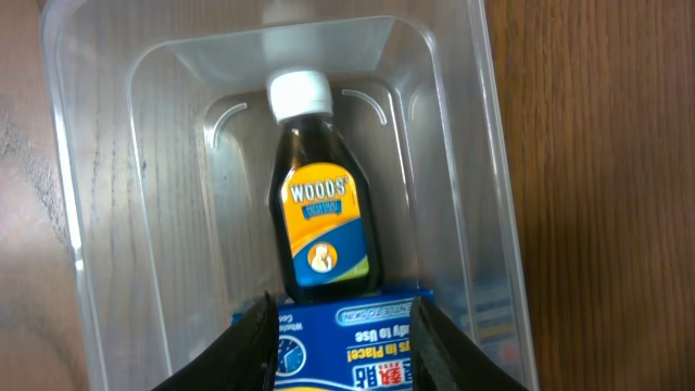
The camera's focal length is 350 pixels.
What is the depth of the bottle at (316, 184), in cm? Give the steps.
Physical span: about 11.2 cm
Opposite edges: (298, 71), (335, 297)
Apparent span = sqrt((335 - 298)^2 + (297 - 71)^2) = 229 px
Depth = focal length * physical span / apparent span = 350 * 11.2 / 229 = 17.1 cm
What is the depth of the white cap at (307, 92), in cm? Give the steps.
Physical span: about 3.1 cm
Opposite edges: (269, 99), (329, 89)
Apparent span = sqrt((329 - 269)^2 + (99 - 89)^2) = 61 px
Depth = focal length * physical span / apparent span = 350 * 3.1 / 61 = 17.8 cm
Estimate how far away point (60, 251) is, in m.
0.196
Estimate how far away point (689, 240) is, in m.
0.216
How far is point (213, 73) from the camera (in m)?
0.200
